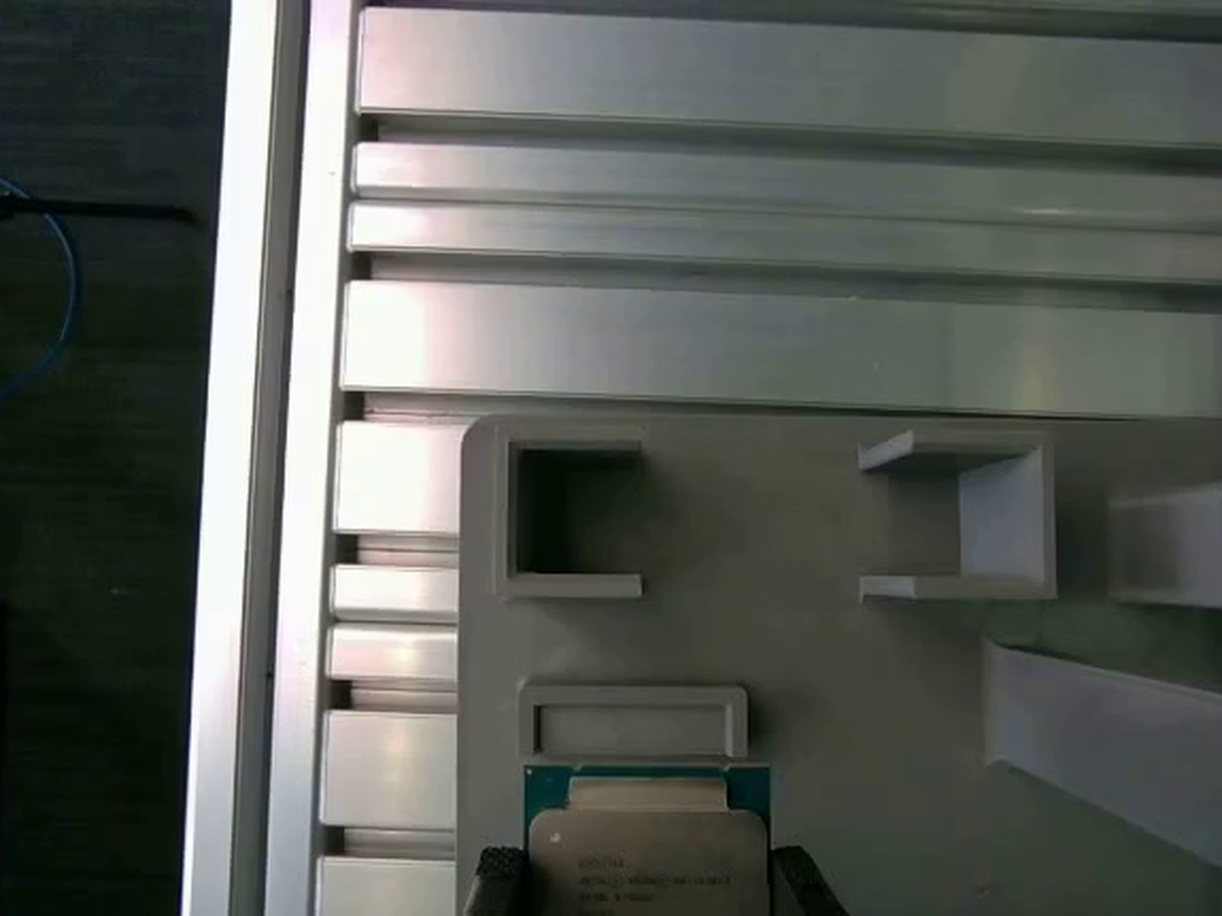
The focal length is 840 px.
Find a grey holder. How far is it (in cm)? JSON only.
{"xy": [1214, 547], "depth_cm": 19.1}
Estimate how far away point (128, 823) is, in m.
1.065
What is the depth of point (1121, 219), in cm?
23.6
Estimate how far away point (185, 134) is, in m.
1.098
